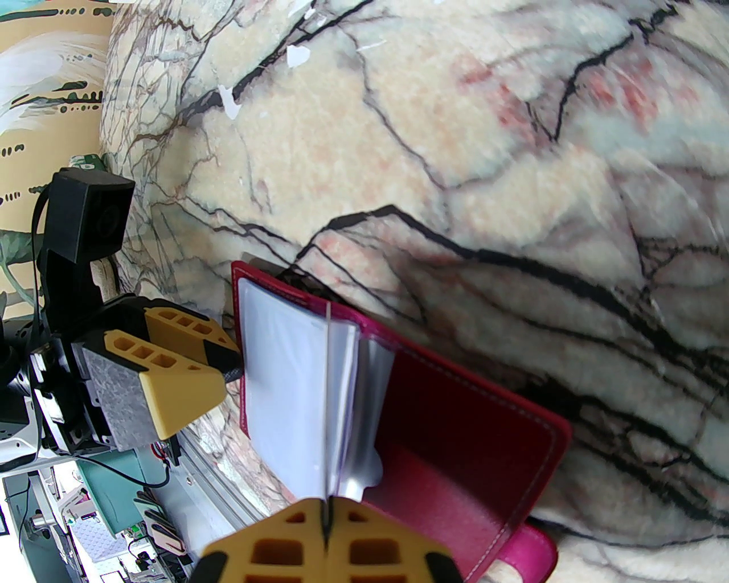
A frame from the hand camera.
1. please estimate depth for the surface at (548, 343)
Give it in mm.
around 81 millimeters
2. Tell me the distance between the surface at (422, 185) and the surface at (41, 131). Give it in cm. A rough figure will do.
around 70 centimeters
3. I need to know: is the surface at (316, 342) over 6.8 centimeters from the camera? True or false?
true
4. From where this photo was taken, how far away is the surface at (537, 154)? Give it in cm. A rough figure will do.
around 7 centimeters
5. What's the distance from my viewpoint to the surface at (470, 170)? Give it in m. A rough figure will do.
around 0.09 meters
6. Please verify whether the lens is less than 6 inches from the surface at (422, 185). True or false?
true
